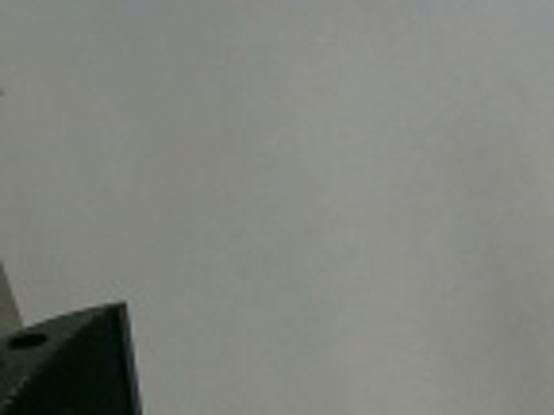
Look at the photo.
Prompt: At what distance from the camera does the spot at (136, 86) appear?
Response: approximately 10.2 inches

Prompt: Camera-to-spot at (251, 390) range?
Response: approximately 9.4 inches

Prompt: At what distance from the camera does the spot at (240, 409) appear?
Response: approximately 9.4 inches

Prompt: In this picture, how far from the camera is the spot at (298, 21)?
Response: approximately 9.9 inches

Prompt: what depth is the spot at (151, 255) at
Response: approximately 9.9 inches

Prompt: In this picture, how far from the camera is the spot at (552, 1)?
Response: approximately 9.1 inches

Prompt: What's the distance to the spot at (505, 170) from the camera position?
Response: approximately 9.0 inches

